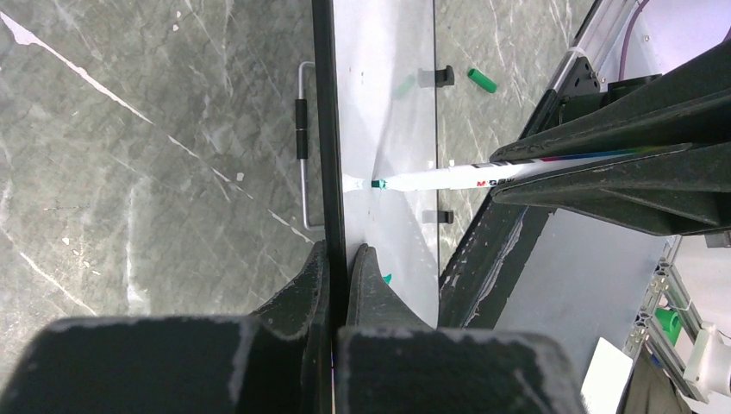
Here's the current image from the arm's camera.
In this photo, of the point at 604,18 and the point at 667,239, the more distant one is the point at 667,239.
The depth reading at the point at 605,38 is 590 millimetres.
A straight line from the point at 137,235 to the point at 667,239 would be 969 millimetres long.
